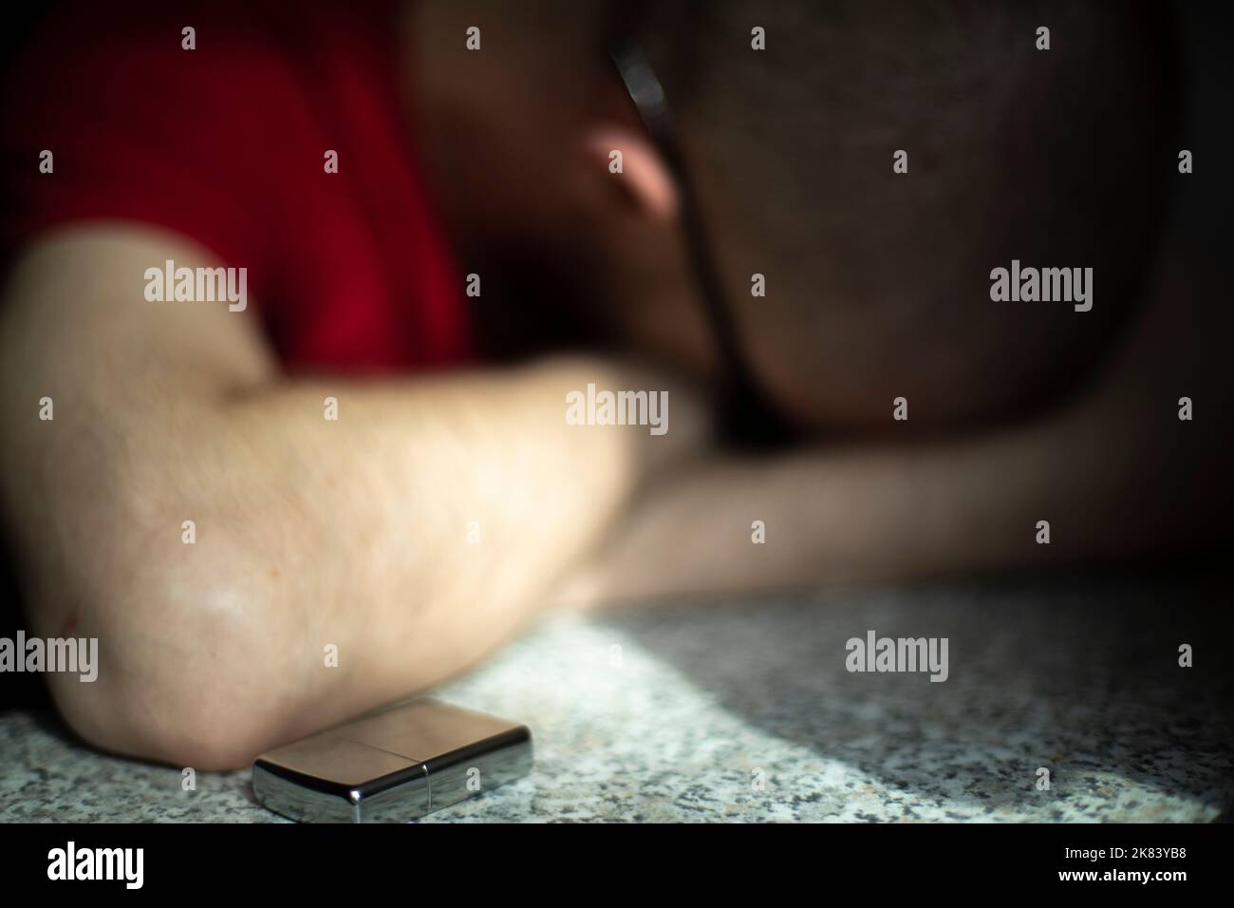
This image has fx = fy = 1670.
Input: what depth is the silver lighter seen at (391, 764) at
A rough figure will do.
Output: From where the picture was taken, the silver lighter seen at (391, 764) is about 15 inches away.
